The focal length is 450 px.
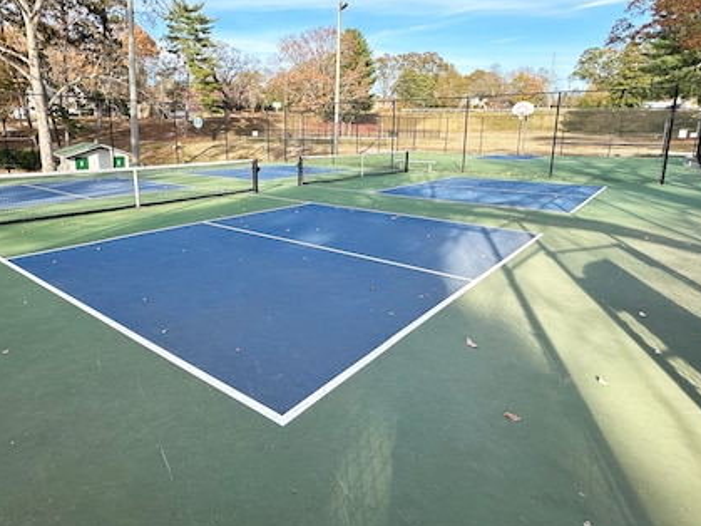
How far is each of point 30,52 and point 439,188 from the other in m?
16.8

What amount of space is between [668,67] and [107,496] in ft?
140

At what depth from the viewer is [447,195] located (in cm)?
1300

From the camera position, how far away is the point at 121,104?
2269 centimetres

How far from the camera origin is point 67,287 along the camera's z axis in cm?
517

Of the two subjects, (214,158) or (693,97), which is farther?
(693,97)

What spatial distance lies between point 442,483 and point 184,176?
1706 cm

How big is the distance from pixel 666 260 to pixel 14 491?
808cm

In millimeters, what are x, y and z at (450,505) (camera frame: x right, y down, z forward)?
(477, 1206, 2542)

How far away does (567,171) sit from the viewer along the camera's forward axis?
2023cm

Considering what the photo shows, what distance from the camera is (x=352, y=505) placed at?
248cm

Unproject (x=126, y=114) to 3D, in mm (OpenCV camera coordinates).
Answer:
(-13305, -8769, 24125)

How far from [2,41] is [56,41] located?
302cm

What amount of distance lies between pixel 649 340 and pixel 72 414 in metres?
4.88

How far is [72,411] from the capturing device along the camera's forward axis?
301 centimetres

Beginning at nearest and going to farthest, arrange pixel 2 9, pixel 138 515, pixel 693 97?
pixel 138 515
pixel 2 9
pixel 693 97

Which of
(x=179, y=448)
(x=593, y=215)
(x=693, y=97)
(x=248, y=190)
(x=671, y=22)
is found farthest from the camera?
(x=693, y=97)

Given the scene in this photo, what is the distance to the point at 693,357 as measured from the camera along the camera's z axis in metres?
4.36

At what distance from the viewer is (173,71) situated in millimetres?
34654

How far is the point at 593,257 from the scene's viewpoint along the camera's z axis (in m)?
7.24

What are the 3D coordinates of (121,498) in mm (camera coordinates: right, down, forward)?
(-1220, 1219, 2364)

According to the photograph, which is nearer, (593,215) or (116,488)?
(116,488)

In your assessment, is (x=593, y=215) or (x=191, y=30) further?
(x=191, y=30)
